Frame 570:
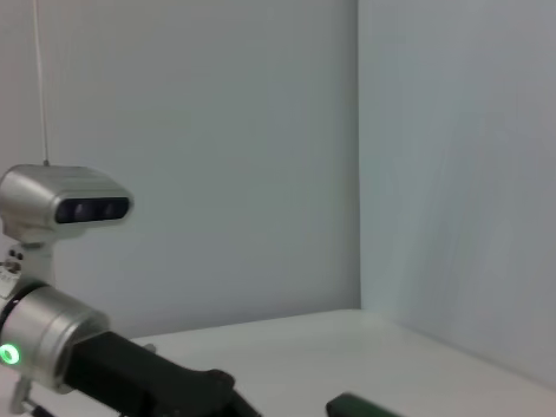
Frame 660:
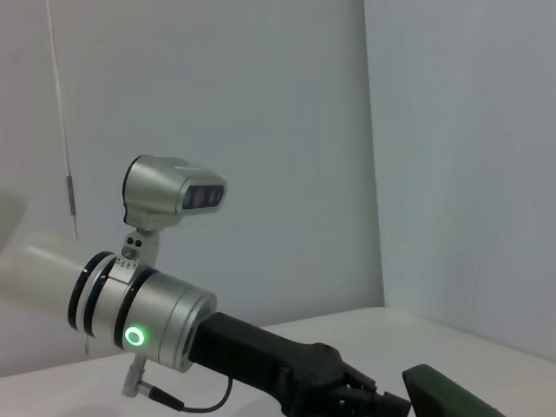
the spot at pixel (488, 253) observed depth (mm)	739
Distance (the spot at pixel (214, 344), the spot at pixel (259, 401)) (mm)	222
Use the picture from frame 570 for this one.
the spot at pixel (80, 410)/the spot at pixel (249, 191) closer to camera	spot at pixel (80, 410)
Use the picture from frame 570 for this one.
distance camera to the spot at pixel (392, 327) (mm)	857
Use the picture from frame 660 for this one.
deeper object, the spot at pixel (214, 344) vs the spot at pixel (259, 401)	spot at pixel (259, 401)
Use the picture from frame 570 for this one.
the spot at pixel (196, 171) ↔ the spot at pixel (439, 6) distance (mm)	325
